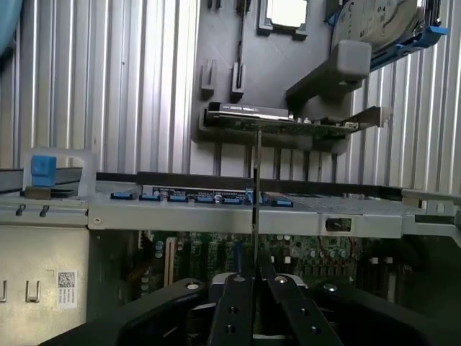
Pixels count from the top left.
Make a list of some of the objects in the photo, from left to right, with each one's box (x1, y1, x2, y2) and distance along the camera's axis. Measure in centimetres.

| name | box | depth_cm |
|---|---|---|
| blue plastic object | [31, 156, 57, 187] | 18.5 |
| blue plastic object | [111, 192, 137, 200] | 20.6 |
| green motherboard | [135, 231, 370, 296] | 33.9 |
| blue plastic object | [139, 194, 160, 201] | 21.0 |
| hard drive | [207, 102, 294, 122] | 28.6 |
| hard drive | [266, 0, 308, 29] | 34.6 |
| blue plastic object | [274, 200, 293, 207] | 22.0 |
| blue plastic object | [327, 9, 341, 27] | 36.2 |
| hard drive | [331, 0, 428, 53] | 26.9 |
| blue plastic object | [370, 26, 448, 71] | 21.8 |

